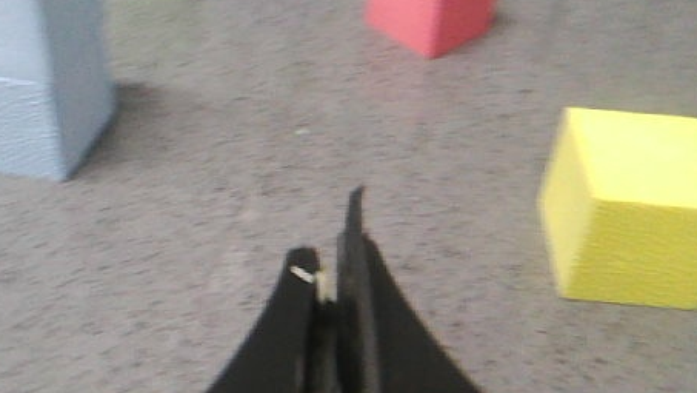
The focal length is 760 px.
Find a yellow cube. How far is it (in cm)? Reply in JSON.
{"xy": [640, 204], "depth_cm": 29.7}
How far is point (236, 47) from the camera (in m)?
0.49
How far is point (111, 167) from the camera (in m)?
0.39
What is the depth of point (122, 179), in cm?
38.4
